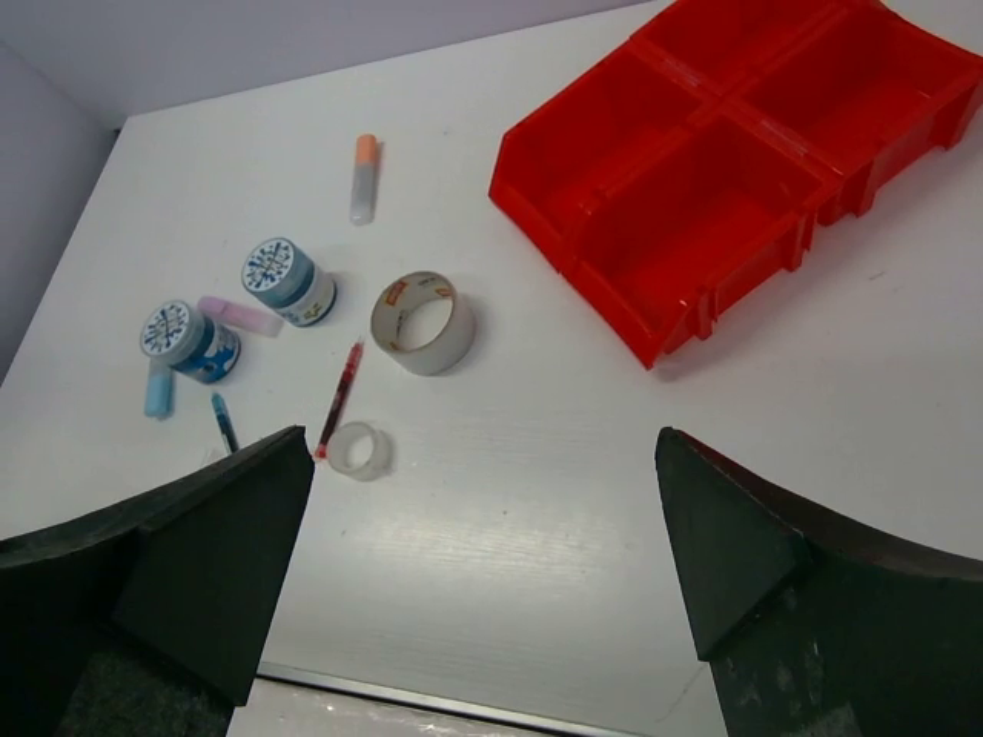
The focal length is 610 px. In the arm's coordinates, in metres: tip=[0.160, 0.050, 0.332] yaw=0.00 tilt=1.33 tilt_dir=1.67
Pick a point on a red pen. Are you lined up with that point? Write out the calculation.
Red pen: at (346, 380)
Spot straight below the gripper: (654, 575)
Error right in the image ≈ -0.270 m
Error up in the image ≈ 0.183 m
Image right, in the arm's axes = (cos(yaw), sin(yaw)) = (cos(0.00), sin(0.00)) = (1.000, 0.000)
Image up, in the arm's axes = (-sin(yaw), cos(yaw)) = (0.000, 1.000)
Move = error right · image right + error up · image up = -0.270 · (1.000, 0.000) + 0.183 · (0.000, 1.000) = (-0.270, 0.183) m
Target = tip + move = (0.160, 0.050) + (-0.270, 0.183) = (-0.110, 0.233) m
Length of the move = √((-0.270)² + 0.183²) = 0.326 m
Lined up (within 0.02 m)? 0.326 ≥ 0.02, so no
